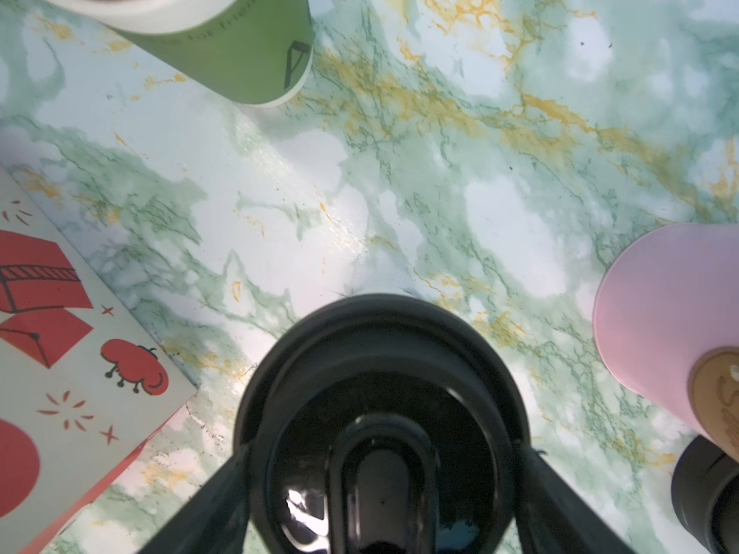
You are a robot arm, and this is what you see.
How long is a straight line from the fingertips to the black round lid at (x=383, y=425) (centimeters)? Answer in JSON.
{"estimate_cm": 2.6}

